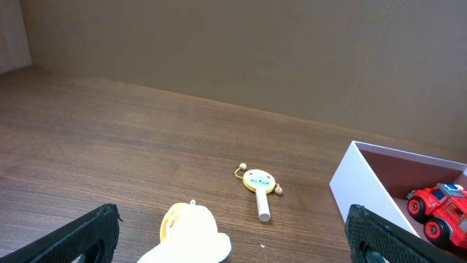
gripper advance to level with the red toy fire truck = 0.187 m
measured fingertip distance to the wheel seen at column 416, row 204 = 0.404 m
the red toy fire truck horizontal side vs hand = right
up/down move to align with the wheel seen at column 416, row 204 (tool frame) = 0.193 m down
